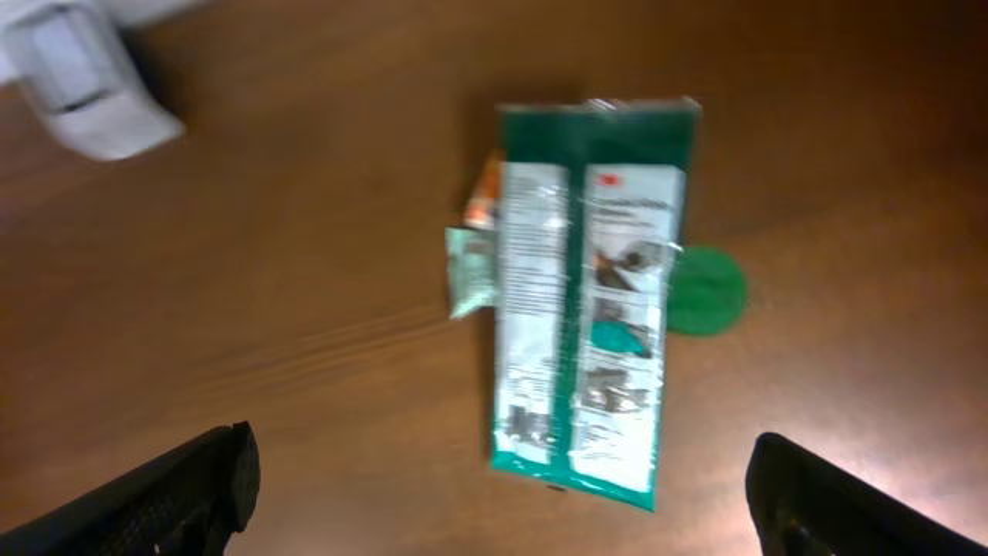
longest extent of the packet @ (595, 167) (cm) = 30.5
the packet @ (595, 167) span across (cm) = 12.8
